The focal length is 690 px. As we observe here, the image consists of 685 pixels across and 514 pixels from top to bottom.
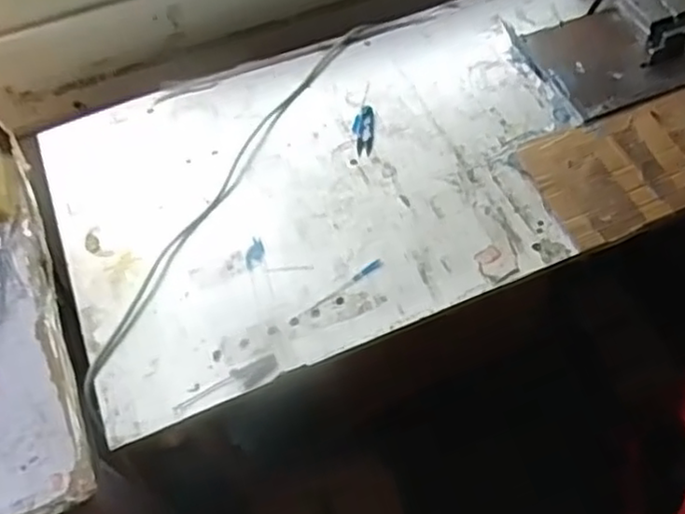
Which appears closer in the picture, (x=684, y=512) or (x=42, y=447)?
(x=42, y=447)

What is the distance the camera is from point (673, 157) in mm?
1035

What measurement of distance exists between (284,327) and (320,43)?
638 mm

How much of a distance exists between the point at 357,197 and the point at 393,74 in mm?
294

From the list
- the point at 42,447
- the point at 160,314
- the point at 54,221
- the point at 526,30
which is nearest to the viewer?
the point at 42,447

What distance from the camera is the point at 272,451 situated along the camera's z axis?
1.168 meters

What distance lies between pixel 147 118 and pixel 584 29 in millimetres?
796

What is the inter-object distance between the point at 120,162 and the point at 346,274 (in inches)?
18.02

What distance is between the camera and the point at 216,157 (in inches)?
45.62

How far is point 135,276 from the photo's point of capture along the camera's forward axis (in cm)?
105.2

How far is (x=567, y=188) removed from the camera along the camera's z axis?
40.93 inches

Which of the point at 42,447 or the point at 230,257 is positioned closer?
the point at 42,447

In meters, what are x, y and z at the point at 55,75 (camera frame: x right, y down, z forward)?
(-0.504, -0.323, 1.316)

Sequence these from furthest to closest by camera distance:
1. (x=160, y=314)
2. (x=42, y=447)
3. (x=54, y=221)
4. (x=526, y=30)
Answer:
(x=526, y=30), (x=54, y=221), (x=160, y=314), (x=42, y=447)

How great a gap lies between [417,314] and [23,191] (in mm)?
601

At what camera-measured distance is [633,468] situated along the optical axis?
120.2 cm

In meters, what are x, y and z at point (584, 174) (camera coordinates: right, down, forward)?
(0.381, -0.130, 1.052)

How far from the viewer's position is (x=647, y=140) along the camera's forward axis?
106.7 centimetres

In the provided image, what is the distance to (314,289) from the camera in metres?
0.974

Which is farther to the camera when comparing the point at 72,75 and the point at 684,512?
the point at 72,75

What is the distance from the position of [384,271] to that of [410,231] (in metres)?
0.082

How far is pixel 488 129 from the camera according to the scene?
1.131 metres

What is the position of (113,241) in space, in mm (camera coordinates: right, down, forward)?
(-342, -23, 1100)
